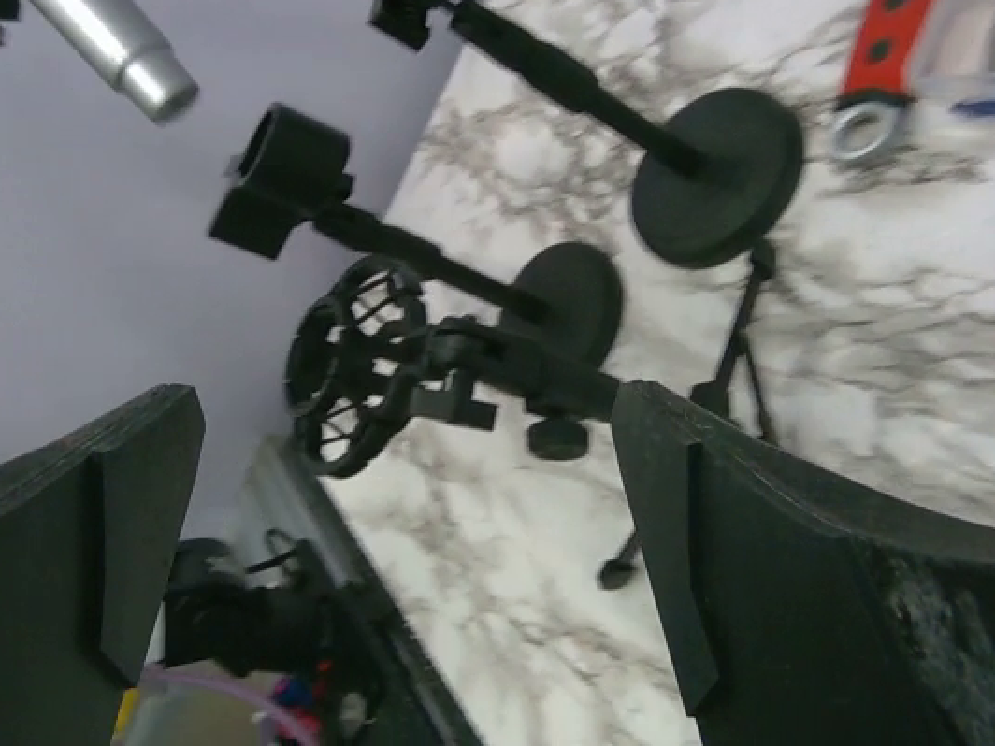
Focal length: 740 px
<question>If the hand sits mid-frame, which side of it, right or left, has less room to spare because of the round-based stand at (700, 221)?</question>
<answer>Right</answer>
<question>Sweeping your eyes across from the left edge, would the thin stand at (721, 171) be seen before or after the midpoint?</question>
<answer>After</answer>
